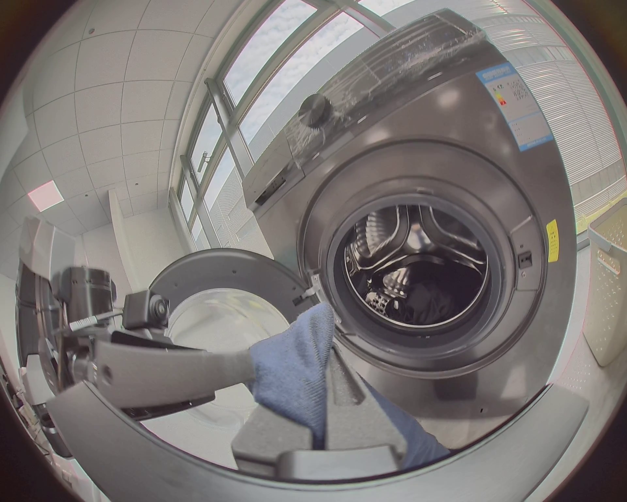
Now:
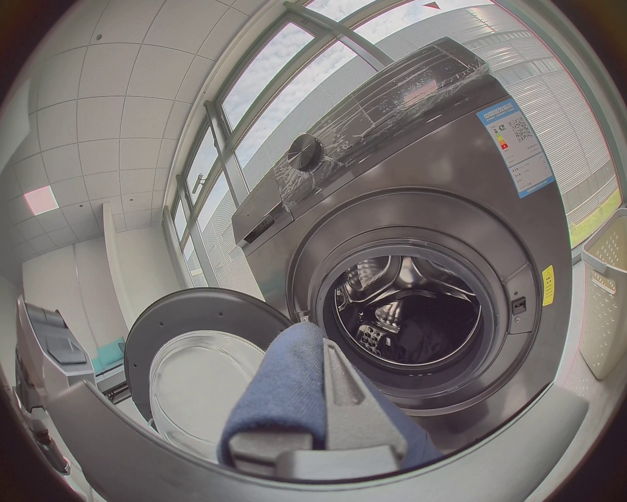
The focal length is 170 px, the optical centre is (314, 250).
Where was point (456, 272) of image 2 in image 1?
[463, 221]
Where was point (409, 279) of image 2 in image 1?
[417, 246]
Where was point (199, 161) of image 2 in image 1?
[203, 139]
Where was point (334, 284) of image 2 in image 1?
[344, 239]
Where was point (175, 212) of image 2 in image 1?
[181, 193]
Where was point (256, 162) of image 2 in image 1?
[260, 138]
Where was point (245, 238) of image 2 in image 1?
[256, 201]
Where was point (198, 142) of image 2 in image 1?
[201, 120]
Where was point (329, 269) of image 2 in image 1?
[340, 222]
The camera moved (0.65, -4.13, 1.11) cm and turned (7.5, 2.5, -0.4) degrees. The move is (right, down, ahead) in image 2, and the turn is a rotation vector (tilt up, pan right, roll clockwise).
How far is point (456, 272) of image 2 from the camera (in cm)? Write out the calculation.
In image 1: (463, 221)
Lens distortion: too large to triangulate
Estimated depth ≈ 17.6 cm
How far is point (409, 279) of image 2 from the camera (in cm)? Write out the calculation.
In image 1: (417, 246)
Lens distortion: too large to triangulate
Estimated depth ≈ 47.5 cm
